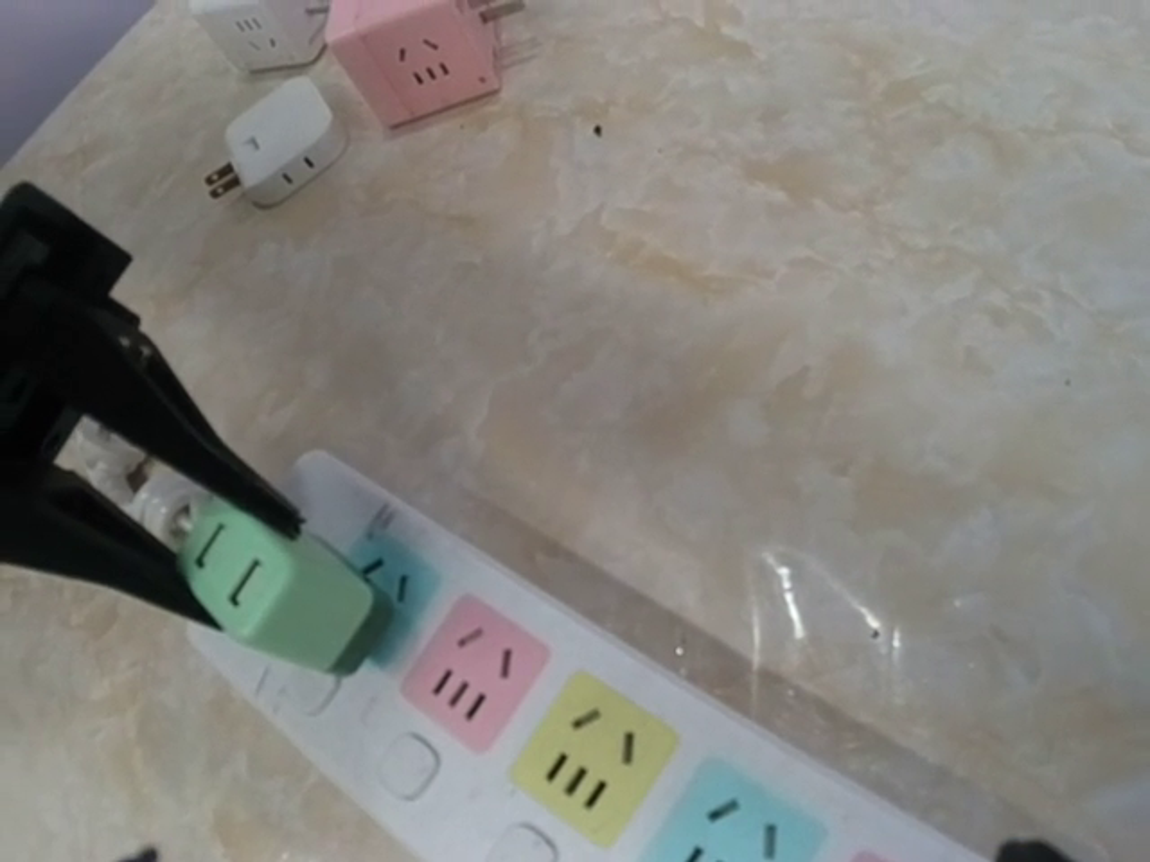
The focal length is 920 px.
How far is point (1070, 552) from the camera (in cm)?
23.0
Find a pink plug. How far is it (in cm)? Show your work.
Pixel: (421, 58)
Edges: (342, 63), (498, 63)
Size in the image = 498 − 342 = 156 px
True size ≈ 6.9 cm
Distance from the camera = focal length × true size / size in the image = 920 × 6.9 / 156 = 40.7 cm
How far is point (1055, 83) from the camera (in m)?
0.300
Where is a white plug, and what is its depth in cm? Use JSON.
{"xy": [284, 139], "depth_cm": 41.8}
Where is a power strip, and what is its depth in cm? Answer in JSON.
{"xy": [500, 735], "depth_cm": 23.3}
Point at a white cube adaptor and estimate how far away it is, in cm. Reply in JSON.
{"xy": [261, 35], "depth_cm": 45.4}
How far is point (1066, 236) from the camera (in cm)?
27.2
